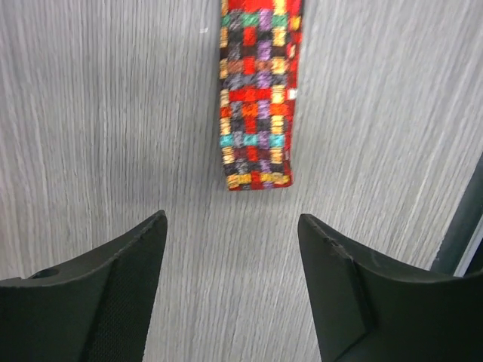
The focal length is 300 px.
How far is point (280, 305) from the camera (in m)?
0.213
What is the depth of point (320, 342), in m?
0.115
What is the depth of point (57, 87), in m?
0.157
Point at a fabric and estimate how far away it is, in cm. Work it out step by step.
Location: (260, 34)
Opposite edges: (220, 94), (296, 96)
Size in pixels = sqrt((296 - 220)**2 + (96 - 94)**2) = 76 px
True size ~ 3.7 cm
Distance from the camera = focal length * true size / size in pixels = 300 * 3.7 / 76 = 14.6 cm
